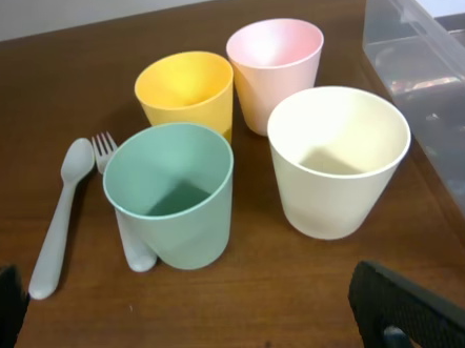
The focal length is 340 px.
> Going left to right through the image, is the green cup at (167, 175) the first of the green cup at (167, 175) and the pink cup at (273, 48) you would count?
yes
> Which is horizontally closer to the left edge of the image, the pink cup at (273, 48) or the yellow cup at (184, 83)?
the yellow cup
